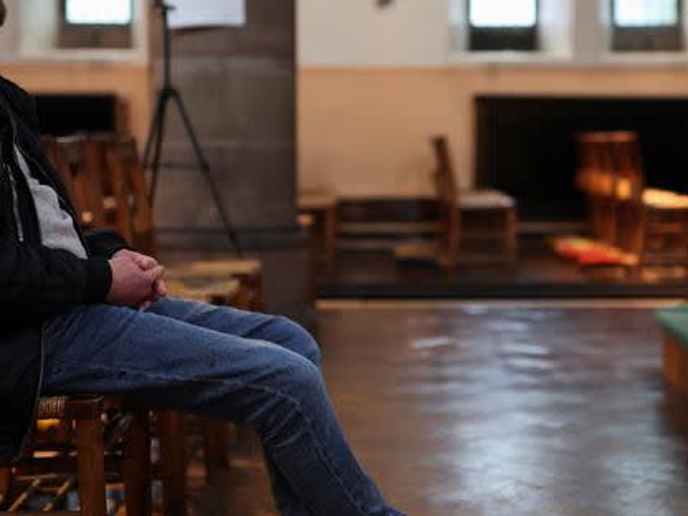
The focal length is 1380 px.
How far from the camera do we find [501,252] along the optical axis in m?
9.95

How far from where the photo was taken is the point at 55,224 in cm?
244

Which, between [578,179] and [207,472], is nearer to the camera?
[207,472]

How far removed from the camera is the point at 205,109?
6270mm

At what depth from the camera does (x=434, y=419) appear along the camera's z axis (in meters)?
4.40

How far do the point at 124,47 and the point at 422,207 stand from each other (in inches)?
117

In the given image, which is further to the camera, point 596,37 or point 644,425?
point 596,37

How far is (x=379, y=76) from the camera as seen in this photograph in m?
11.4

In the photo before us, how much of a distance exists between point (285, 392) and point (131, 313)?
29cm

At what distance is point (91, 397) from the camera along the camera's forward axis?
230cm

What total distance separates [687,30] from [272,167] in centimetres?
661

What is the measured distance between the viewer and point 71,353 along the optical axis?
2.28 m

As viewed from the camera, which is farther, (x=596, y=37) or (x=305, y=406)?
(x=596, y=37)

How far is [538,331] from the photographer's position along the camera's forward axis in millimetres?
6347

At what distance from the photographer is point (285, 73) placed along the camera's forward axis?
634cm

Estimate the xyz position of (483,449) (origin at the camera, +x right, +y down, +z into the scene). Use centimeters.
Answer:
(40, 55, 397)

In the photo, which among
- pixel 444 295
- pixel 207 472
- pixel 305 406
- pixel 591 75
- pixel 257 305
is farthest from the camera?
pixel 591 75

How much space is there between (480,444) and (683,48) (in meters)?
8.58

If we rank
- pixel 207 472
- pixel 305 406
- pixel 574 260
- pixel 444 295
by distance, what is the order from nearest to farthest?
pixel 305 406, pixel 207 472, pixel 444 295, pixel 574 260

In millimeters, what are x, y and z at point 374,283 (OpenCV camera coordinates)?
(182, 151, 8174)

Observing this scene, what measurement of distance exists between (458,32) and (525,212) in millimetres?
1785

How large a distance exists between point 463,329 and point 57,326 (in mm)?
4254

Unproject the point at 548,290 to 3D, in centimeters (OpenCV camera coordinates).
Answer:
(118, 19, 792)
